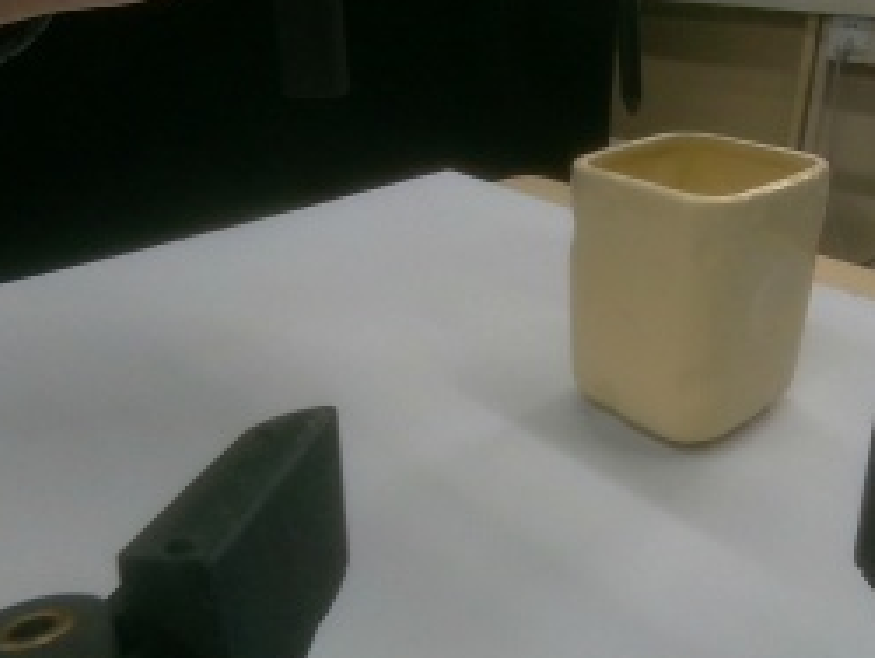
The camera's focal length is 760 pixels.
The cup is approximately 0.10 m in width.
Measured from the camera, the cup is 0.28 m away.
